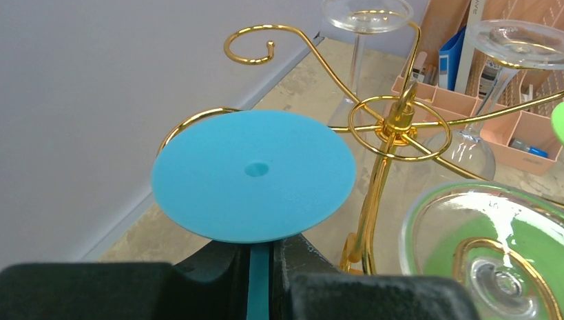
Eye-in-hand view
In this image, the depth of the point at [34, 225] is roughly 37 centimeters.
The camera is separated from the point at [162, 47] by 45 centimeters.
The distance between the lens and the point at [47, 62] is 32 centimeters.
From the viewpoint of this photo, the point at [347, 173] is 10 centimeters away.
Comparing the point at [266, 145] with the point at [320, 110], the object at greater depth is the point at [320, 110].
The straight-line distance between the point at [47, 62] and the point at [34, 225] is 20 centimeters.
